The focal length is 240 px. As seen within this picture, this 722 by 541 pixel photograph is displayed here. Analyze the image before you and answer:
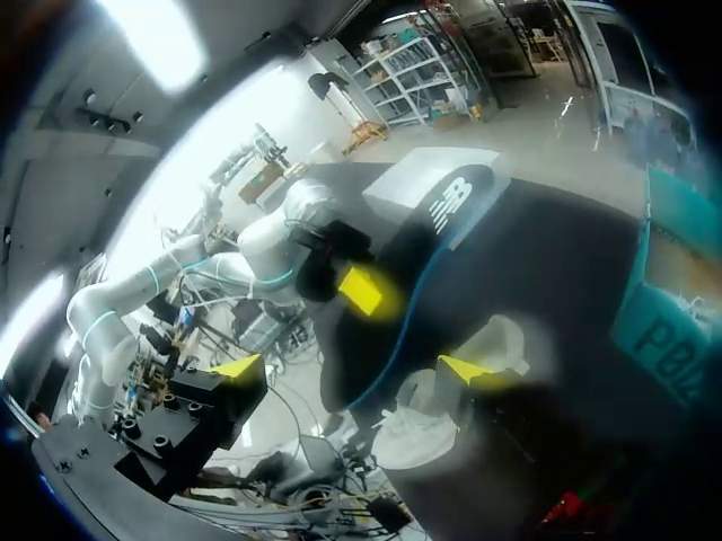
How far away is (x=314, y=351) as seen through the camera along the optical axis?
5.564 feet

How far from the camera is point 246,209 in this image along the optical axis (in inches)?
160.20

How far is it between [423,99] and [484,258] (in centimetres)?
427.7

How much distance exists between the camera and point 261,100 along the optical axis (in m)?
3.30

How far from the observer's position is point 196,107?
277.5cm

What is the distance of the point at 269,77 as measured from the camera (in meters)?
3.15

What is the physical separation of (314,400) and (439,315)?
4.267 ft

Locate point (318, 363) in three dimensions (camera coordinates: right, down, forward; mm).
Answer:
(-248, 641, 1597)

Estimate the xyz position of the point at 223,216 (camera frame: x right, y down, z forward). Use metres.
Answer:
(-2.458, -1.069, 3.957)

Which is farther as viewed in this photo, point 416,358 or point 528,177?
point 528,177

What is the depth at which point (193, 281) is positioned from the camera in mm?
556

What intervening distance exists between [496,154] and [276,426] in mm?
1938

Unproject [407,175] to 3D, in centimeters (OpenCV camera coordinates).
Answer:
(16.1, -29.2, 65.5)

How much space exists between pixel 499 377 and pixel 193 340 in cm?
308.2

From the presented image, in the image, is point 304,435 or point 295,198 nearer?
point 295,198

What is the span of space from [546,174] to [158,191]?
5.37 meters

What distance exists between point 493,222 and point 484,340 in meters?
0.33

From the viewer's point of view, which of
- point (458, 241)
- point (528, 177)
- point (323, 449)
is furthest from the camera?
point (528, 177)

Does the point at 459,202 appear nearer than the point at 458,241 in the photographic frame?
Yes

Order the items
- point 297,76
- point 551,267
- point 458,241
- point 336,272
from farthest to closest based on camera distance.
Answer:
point 297,76, point 458,241, point 551,267, point 336,272

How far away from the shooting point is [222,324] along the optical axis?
9.810 ft

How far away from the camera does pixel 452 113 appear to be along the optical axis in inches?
101.87

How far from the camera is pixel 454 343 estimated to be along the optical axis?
383 millimetres
